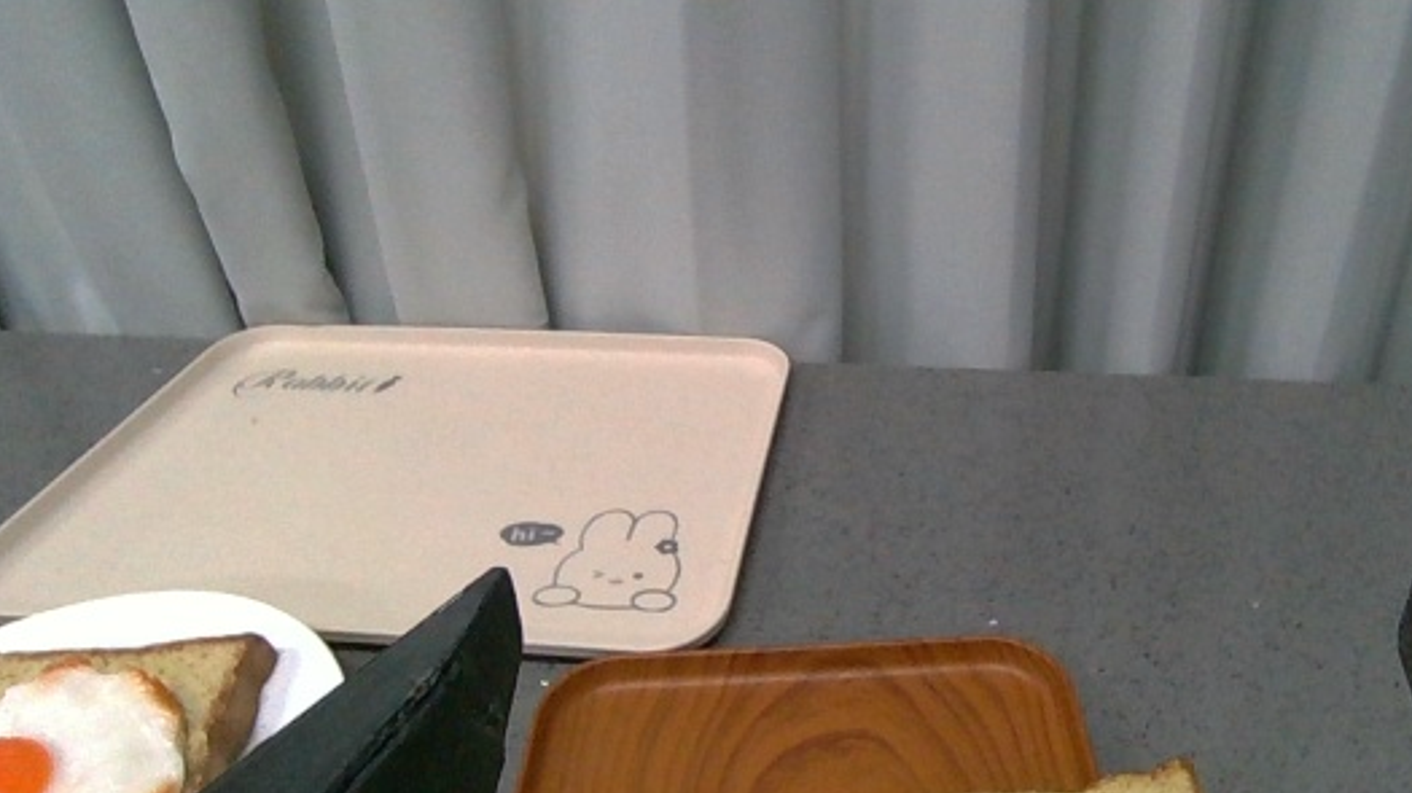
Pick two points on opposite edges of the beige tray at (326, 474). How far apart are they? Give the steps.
Physical size ≈ 37.2 cm
Edges: (62, 474), (753, 501)
Size in the image = √((753 - 62)² + (501 - 474)²) = 692 px
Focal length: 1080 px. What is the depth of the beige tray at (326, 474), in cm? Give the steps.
Distance from the camera = focal length × physical size / size in the image = 1080 × 37.2 / 692 = 58.1 cm
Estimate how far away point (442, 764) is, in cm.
8.3
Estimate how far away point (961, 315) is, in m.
0.67
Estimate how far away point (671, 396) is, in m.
0.65
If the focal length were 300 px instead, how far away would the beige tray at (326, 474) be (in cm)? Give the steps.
Distance from the camera = focal length × physical size / size in the image = 300 × 37.2 / 692 = 16.1 cm
